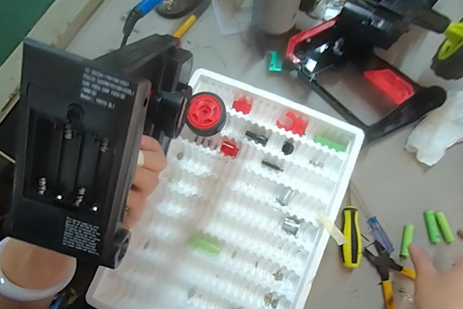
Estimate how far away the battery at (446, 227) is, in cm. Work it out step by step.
Edge pixels: (437, 211), (450, 243)
Physical size ~ 4.8 cm
Size in pixels = sqrt((450 - 437)**2 + (243 - 211)**2) = 35 px
Focal length ~ 280 px
Depth = focal length * physical size / size in pixels = 280 * 4.8 / 35 = 38.4 cm
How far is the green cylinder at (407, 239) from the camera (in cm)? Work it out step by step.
Edge pixels: (409, 224), (403, 258)
Physical size ~ 4.8 cm
Size in pixels = sqrt((409 - 403)**2 + (258 - 224)**2) = 35 px
Depth = focal length * physical size / size in pixels = 280 * 4.8 / 35 = 38.4 cm
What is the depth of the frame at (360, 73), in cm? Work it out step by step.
Edge pixels: (314, 25), (412, 123)
Physical size ~ 20.1 cm
Size in pixels = sqrt((412 - 314)**2 + (123 - 25)**2) = 139 px
Depth = focal length * physical size / size in pixels = 280 * 20.1 / 139 = 40.5 cm
